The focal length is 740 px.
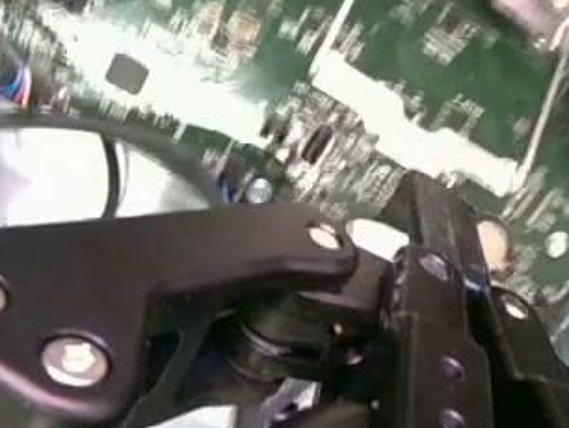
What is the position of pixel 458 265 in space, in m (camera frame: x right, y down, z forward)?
(0.033, 0.010, 0.135)

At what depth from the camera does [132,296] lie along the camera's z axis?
0.274ft

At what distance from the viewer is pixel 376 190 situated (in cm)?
24.3

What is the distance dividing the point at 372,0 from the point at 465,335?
0.453 feet

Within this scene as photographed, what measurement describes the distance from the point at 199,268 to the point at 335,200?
15.5 cm

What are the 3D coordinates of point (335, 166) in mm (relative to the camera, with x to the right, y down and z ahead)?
(17, -15, 241)

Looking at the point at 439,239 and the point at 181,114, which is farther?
the point at 181,114

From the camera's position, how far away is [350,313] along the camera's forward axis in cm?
11.0

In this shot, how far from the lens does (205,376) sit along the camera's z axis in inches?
4.24

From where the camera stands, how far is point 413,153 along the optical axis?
237 millimetres

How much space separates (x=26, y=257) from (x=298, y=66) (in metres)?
0.159

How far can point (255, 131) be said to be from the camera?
0.238 meters

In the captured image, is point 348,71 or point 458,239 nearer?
point 458,239

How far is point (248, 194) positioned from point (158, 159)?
0.099 ft

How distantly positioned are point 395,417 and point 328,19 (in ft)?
0.543

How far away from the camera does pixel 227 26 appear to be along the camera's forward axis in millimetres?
226

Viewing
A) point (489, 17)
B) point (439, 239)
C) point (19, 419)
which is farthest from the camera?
point (489, 17)

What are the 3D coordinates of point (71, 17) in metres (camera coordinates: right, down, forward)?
(-0.062, -0.057, 0.229)

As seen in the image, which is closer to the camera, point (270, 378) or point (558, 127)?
point (270, 378)

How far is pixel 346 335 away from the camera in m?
0.113

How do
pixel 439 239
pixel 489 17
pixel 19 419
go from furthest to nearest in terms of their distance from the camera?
pixel 489 17, pixel 439 239, pixel 19 419

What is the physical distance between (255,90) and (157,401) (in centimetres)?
14.9

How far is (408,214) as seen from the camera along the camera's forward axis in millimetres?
150
